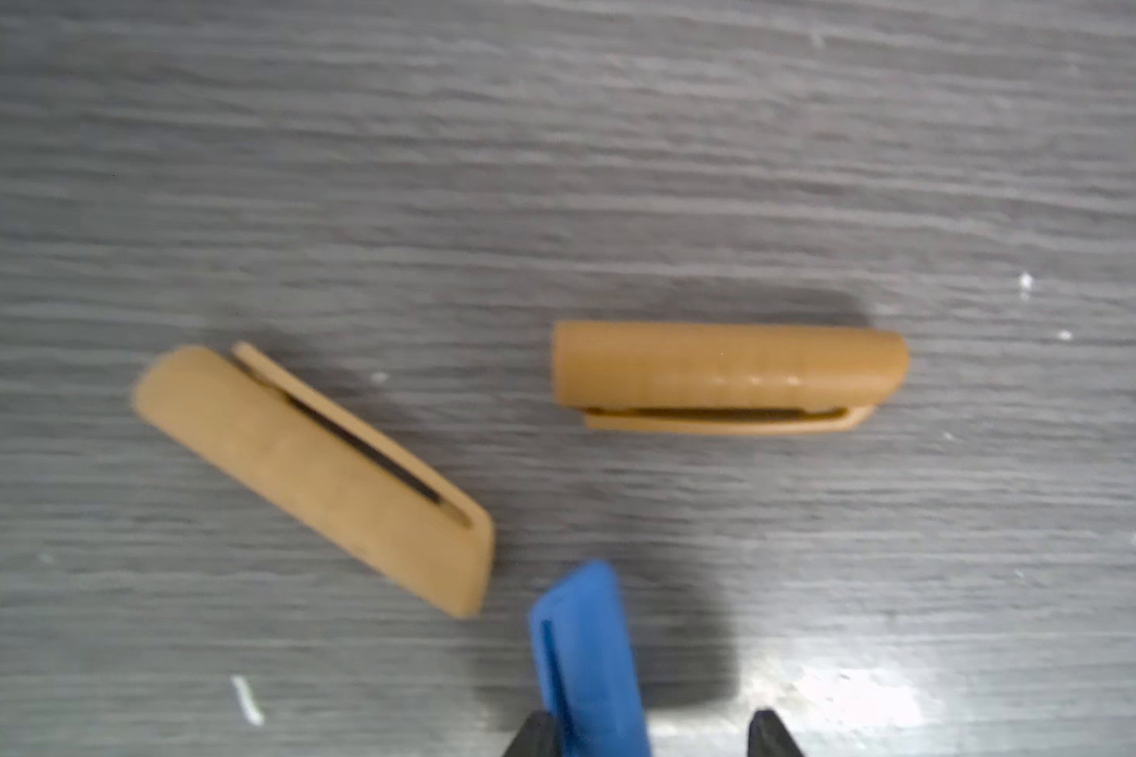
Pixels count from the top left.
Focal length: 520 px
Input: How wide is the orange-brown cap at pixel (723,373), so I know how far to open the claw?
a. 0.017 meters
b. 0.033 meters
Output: a. 0.017 meters
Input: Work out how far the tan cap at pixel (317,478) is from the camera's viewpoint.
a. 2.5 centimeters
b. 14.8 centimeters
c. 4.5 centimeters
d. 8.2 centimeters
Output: d. 8.2 centimeters
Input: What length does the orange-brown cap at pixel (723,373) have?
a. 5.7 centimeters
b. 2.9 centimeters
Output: a. 5.7 centimeters
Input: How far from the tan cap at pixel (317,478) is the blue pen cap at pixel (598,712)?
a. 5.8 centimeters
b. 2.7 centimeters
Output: a. 5.8 centimeters
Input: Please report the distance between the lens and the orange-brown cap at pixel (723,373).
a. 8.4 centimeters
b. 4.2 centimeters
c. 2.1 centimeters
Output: a. 8.4 centimeters
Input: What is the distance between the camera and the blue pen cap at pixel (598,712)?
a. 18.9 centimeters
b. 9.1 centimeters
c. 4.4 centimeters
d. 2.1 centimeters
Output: b. 9.1 centimeters
